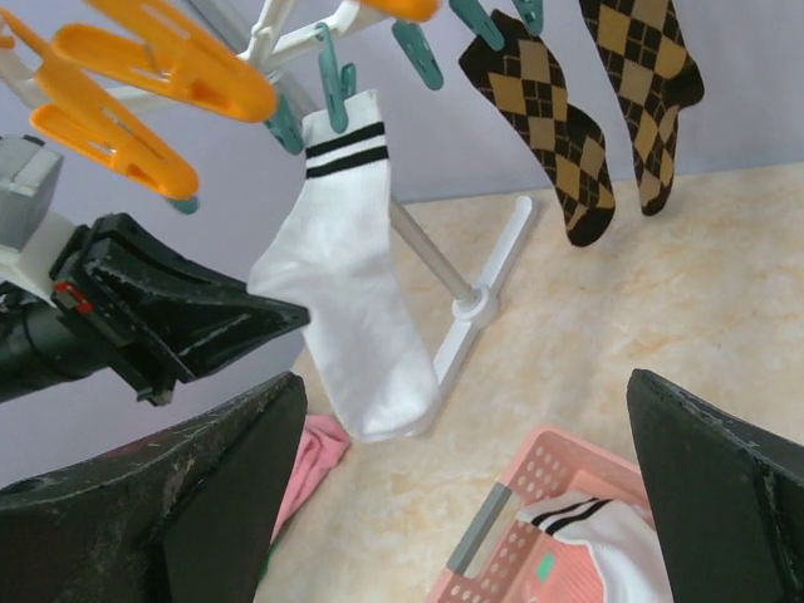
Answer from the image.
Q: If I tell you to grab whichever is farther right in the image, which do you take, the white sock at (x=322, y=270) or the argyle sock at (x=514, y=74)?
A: the argyle sock
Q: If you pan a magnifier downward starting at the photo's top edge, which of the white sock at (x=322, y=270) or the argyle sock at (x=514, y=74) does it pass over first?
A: the argyle sock
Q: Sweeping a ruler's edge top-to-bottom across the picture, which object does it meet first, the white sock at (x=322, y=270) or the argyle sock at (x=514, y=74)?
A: the argyle sock
